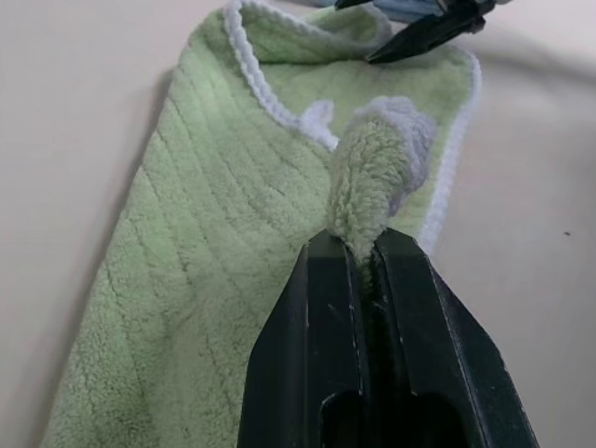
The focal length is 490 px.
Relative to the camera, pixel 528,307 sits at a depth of 7.6 in.
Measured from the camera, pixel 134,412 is 5.3 in away.
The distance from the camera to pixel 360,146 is 3.7 in.
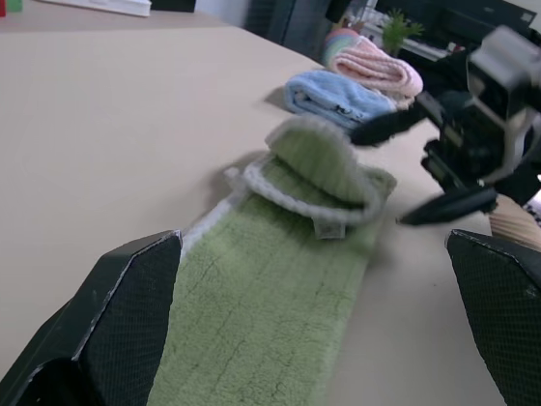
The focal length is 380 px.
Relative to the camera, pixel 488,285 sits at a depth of 3.2 in.
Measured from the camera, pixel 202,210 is 10.5 in away.
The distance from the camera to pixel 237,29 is 34.4 in.
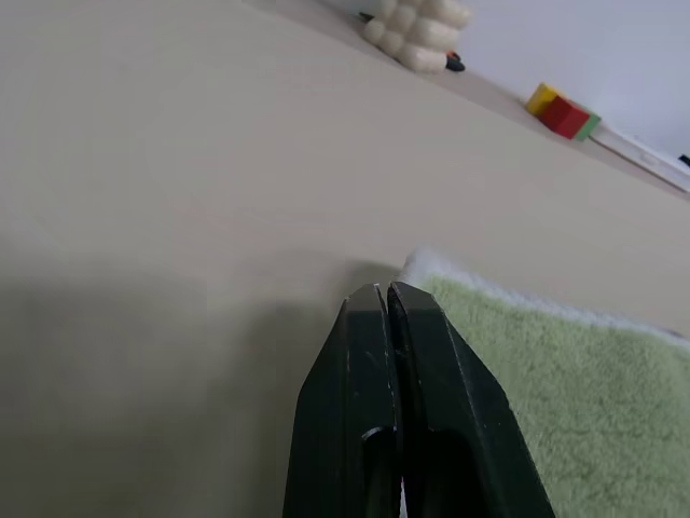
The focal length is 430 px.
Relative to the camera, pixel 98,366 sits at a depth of 3.1 in.
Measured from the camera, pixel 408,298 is 3.4 in away.
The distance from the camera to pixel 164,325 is 3.6 in.
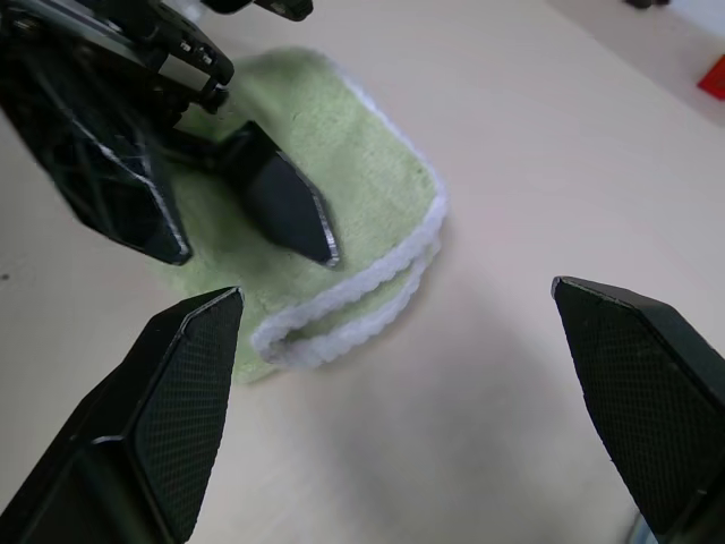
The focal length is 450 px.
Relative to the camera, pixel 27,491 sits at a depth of 2.0 in.
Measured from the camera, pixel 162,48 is 5.4 in away.
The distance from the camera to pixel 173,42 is 5.4 in.
